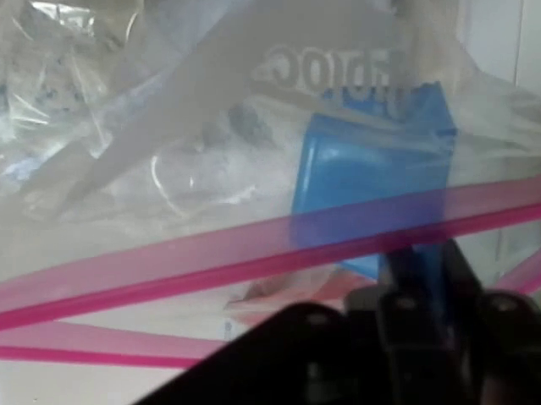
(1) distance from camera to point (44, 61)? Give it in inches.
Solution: Roughly 10.4 in.
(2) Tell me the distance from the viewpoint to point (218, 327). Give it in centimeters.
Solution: Roughly 36.6 cm.
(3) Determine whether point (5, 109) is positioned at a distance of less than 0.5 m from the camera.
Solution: Yes.
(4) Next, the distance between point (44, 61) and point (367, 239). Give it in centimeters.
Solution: Roughly 17.2 cm.
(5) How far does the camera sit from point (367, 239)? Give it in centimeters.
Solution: Roughly 16.0 cm.
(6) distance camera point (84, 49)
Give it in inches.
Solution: Roughly 10.6 in.
